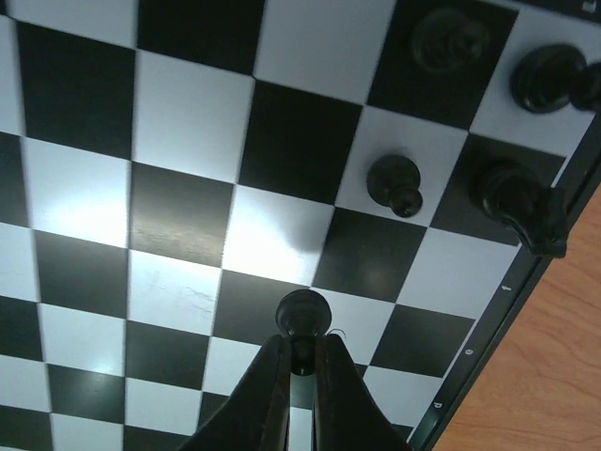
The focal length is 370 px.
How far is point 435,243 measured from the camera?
0.122 meters

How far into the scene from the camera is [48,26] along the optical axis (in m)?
0.097

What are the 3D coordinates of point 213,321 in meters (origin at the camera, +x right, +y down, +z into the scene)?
(-0.033, 0.036, 0.138)

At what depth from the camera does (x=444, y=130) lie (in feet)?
0.348

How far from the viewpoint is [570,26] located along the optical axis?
3.71 inches

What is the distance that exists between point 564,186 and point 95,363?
183mm

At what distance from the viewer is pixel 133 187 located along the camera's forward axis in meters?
0.115

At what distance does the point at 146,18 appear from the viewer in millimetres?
95

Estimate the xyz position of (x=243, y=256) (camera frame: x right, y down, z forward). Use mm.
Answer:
(-19, 11, 125)

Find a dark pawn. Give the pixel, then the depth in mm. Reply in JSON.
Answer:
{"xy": [303, 315], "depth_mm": 100}

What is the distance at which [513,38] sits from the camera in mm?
96

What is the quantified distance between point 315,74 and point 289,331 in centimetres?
7.0

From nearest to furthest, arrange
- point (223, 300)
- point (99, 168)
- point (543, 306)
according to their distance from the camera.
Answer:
point (99, 168) → point (223, 300) → point (543, 306)

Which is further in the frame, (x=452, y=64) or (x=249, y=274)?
(x=249, y=274)

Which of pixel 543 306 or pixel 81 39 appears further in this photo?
pixel 543 306

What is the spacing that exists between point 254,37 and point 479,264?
3.99 inches

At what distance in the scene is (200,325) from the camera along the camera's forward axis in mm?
139

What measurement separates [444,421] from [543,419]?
0.215ft
